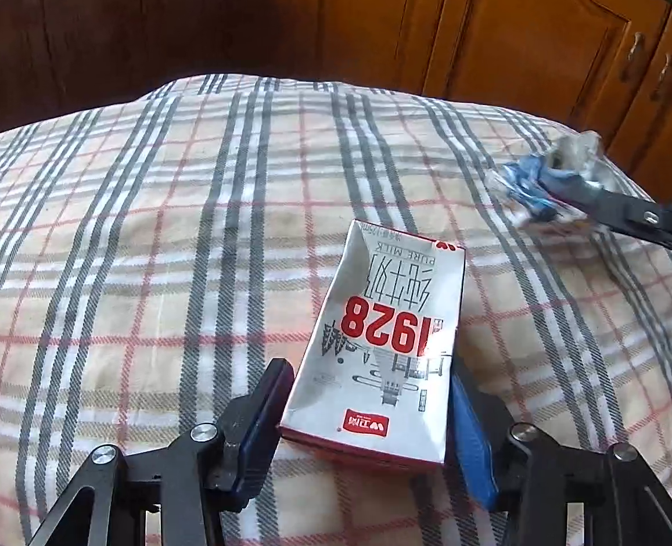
Find out if the crushed milk carton located at (385,352) is farther than 200 millimeters from the camera
Write 1 for yes and 0 for no.
0

Give the range difference of the point at (662,183) relative to the point at (480,463).
407 millimeters

Does the plaid-covered counter located at (159,253) sit beyond the 200 millimeters mark from the camera? Write 1 for yes and 0 for no.
0

